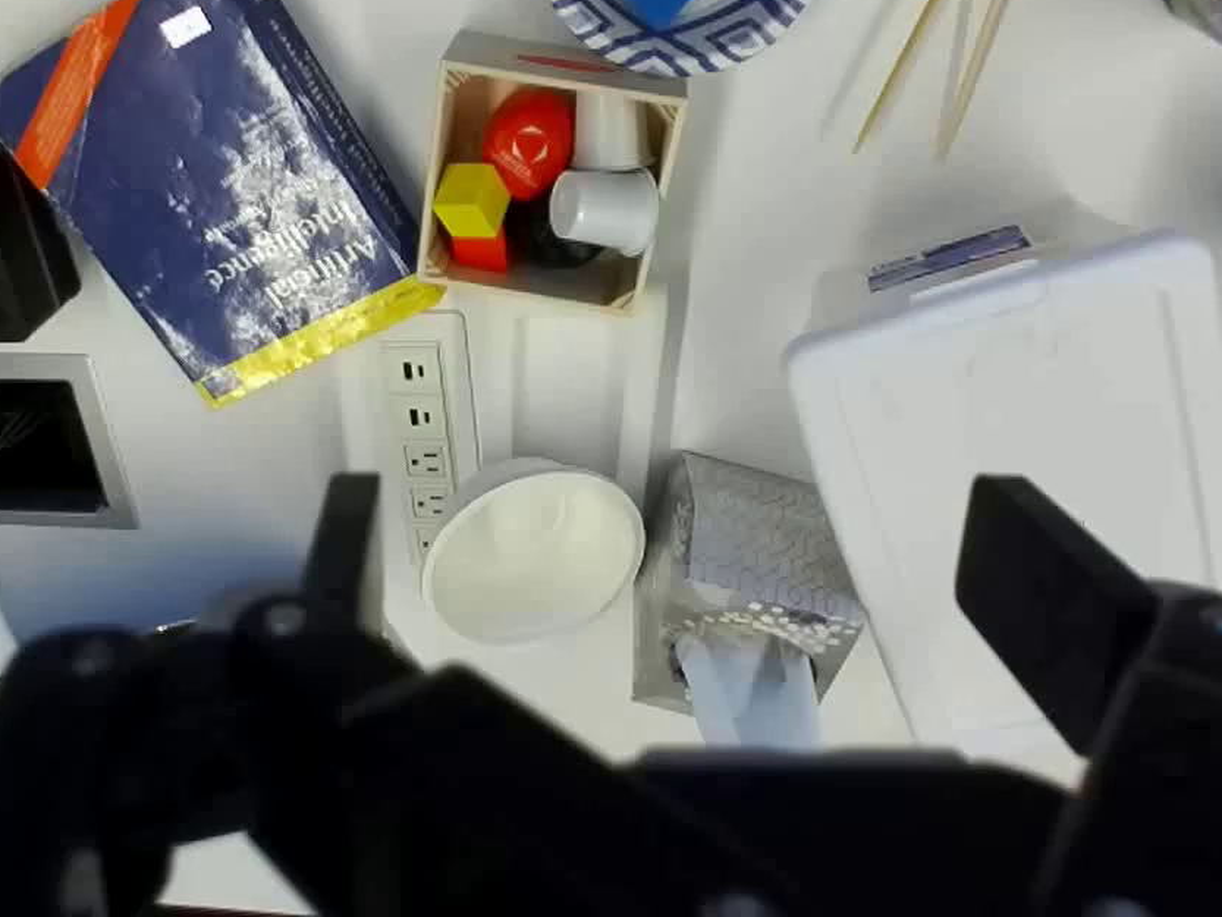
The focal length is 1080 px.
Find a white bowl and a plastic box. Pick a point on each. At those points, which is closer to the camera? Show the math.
White bowl: pixel (534, 555), depth ≈ 80.9 cm
Plastic box: pixel (1010, 354), depth ≈ 54.3 cm
Compare the depths: 54.3 < 80.9
Answer: plastic box
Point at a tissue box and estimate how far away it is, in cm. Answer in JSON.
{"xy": [743, 562], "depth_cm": 69.9}
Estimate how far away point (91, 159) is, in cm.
65.0
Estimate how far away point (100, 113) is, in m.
0.64
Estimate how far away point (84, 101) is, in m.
0.63
